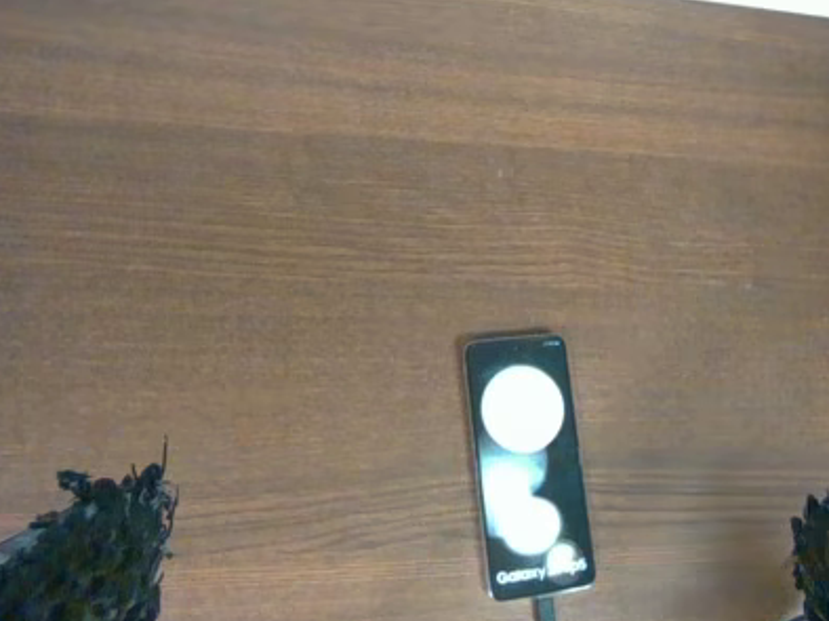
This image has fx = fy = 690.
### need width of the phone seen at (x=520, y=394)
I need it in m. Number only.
0.071

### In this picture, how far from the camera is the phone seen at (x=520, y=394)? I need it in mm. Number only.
460

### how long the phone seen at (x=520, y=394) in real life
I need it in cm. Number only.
16.6

